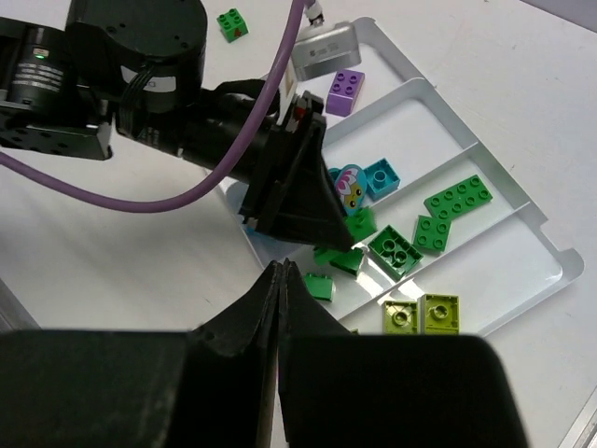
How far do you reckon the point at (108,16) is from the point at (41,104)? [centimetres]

8 centimetres

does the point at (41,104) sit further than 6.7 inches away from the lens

yes

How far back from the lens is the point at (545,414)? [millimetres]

332 millimetres

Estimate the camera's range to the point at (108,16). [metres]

0.20 metres

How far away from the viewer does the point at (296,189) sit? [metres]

0.28 metres

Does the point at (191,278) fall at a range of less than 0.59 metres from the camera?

yes

